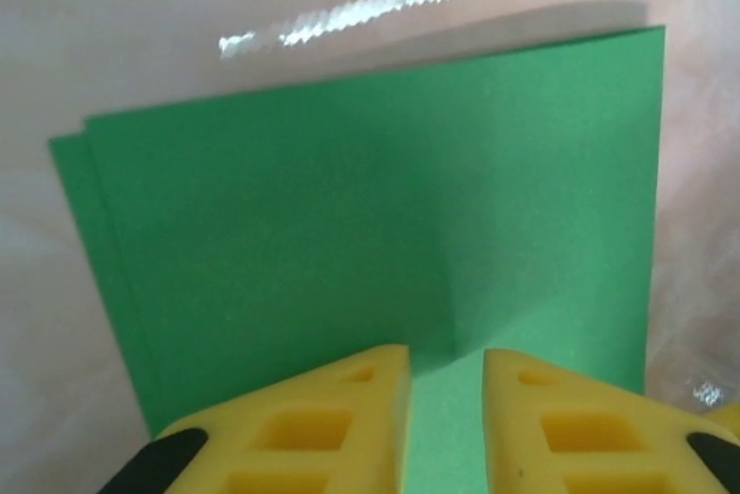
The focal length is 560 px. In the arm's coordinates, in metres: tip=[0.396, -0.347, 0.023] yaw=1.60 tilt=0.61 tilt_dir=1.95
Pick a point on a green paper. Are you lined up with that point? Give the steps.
Green paper: at (454, 210)
Spot straight below the gripper: (434, 362)
Offset right in the image ~ 0.003 m
Offset up in the image ~ 0.027 m
Image right, in the arm's axes = (cos(yaw), sin(yaw)) = (cos(1.60), sin(1.60)) = (-0.029, 1.000)
Image up, in the arm's axes = (-sin(yaw), cos(yaw)) = (-1.000, -0.029)
Move = offset right * image right + offset up * image up = 0.003 * (-0.029, 1.000) + 0.027 * (-1.000, -0.029) = (-0.027, 0.002) m
Goal = tip + move = (0.396, -0.347) + (-0.027, 0.002) = (0.369, -0.345) m
Distance to move = sqrt((-0.027)**2 + 0.002**2) = 0.027 m
Lined up (within 0.02 m)? 0.027 >= 0.02, so no
